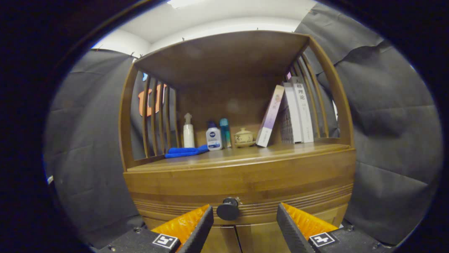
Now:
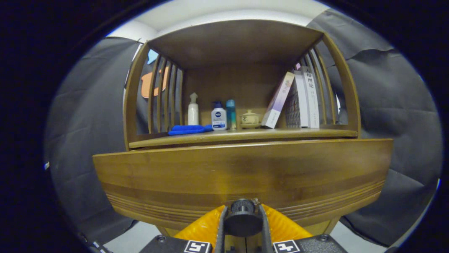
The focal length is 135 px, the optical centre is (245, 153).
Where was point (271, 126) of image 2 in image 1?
[264, 145]
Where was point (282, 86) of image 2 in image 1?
[272, 102]
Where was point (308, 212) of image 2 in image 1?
hidden
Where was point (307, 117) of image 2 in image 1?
[300, 132]
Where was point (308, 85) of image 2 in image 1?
[299, 97]
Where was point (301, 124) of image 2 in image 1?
[295, 140]
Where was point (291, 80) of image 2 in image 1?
[281, 94]
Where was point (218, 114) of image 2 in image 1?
[212, 134]
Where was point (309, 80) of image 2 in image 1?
[299, 91]
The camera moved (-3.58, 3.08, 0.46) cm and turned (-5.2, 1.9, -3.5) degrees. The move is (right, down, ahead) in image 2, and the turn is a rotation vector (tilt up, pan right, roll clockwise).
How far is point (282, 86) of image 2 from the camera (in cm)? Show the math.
In image 1: (272, 102)
Lens distortion: too large to triangulate
Depth by eye ≈ 37.9 cm
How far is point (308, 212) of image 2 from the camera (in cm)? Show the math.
In image 1: hidden, so can't triangulate
Depth by eye ≈ 15.1 cm
